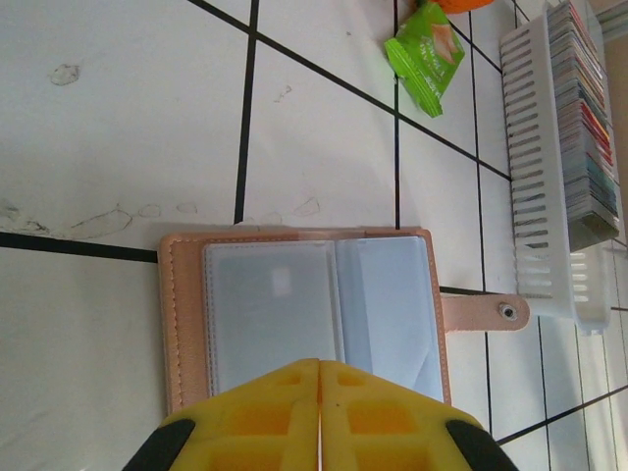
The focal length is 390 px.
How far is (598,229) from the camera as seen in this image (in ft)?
0.950

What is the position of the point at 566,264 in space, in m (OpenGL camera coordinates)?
(0.184, -0.019, -0.278)

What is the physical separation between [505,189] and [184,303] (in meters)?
0.286

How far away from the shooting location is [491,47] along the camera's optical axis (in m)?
0.335

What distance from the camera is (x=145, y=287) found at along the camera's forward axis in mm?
124

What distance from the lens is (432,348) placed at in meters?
0.208

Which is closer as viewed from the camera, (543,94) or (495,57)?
(543,94)

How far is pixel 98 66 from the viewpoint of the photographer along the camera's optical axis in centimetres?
12.2

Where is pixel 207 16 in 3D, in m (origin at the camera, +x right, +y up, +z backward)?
(-0.041, 0.087, -0.151)

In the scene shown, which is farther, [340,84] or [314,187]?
[340,84]

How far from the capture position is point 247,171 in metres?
0.154

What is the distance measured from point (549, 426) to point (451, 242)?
202 mm

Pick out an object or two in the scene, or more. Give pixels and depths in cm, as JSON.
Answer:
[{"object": "salmon-pink card holder", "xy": [187, 325], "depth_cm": 12.5}, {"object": "white tray", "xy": [535, 196], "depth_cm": 30.5}, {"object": "green snack packet", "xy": [427, 54], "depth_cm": 22.8}]

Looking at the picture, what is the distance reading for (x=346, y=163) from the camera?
0.636 ft

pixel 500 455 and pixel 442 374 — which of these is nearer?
pixel 500 455

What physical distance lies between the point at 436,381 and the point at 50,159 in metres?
0.198

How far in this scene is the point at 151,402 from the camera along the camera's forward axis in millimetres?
120

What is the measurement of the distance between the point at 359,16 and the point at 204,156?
0.136m
